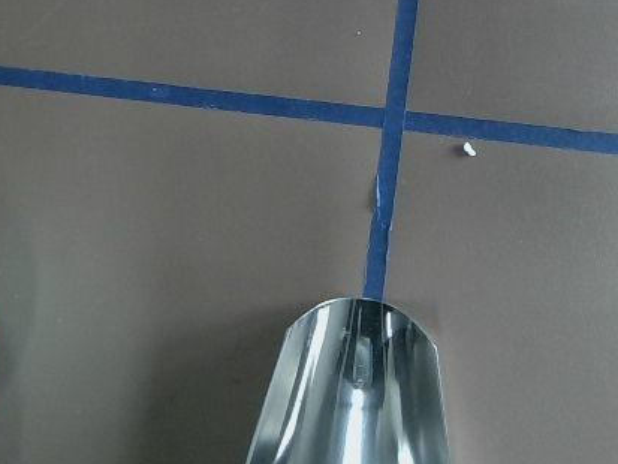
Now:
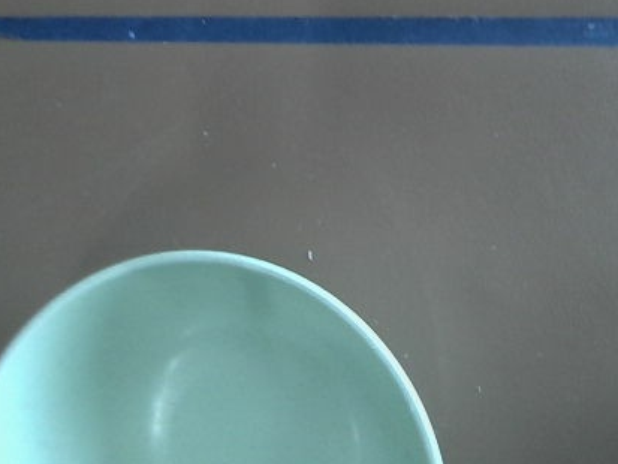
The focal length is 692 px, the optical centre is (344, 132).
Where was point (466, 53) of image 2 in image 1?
[75, 100]
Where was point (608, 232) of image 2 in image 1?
[149, 225]
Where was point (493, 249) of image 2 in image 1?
[78, 231]
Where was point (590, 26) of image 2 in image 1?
[154, 89]
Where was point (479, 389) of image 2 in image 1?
[60, 320]
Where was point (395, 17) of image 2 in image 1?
[32, 70]
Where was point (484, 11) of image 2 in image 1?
[89, 72]
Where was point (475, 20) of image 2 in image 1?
[83, 78]
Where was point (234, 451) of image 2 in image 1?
out of view
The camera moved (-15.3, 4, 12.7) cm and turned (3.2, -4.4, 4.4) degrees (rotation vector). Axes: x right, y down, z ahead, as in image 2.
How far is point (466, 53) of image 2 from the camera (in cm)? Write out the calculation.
Same point in image 1: (75, 100)
Lens distortion: small
Corrected for the turn = (75, 100) rotated by (-3.2, 4.4, -4.4) degrees = (134, 157)
Parallax in x = 134 - 466 = -332 px
Pixels from centre = 134 - 344 = -210 px
Depth = (focal length × move right - pixels from centre × move ahead) / parallax = (692 × (-15.3) - (-210) × 12.7) / (-332) = (-10587.6 - (-2667)) / (-332) = -7920.6 / (-332) = 23.9 cm
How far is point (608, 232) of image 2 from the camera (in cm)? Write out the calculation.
Same point in image 1: (149, 225)
Lens distortion: small
Corrected for the turn = (149, 225) rotated by (-3.2, 4.4, -4.4) degrees = (213, 275)
Parallax in x = 213 - 608 = -395 px
Pixels from centre = 213 - 344 = -131 px
Depth = (focal length × move right - pixels from centre × move ahead) / parallax = (692 × (-15.3) - (-131) × 12.7) / (-395) = (-10587.6 - (-1663.7)) / (-395) = -8923.9 / (-395) = 22.6 cm
